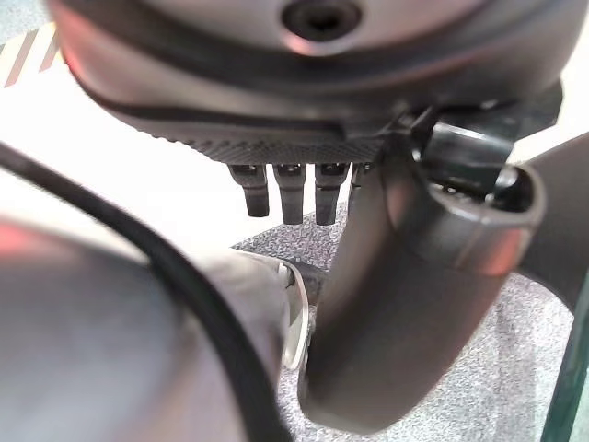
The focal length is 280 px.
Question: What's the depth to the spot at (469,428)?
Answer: About 20.2in from the camera.

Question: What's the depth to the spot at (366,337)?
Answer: About 2.7in from the camera.

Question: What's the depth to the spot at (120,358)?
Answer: About 2.6in from the camera.

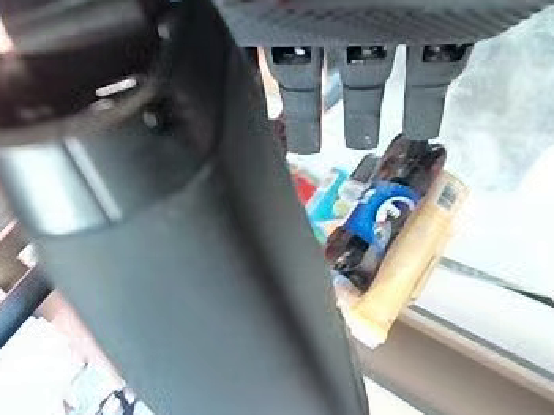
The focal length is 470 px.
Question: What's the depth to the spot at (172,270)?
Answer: About 2.6in from the camera.

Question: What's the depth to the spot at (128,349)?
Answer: About 3.1in from the camera.

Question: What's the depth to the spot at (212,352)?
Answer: About 3.1in from the camera.

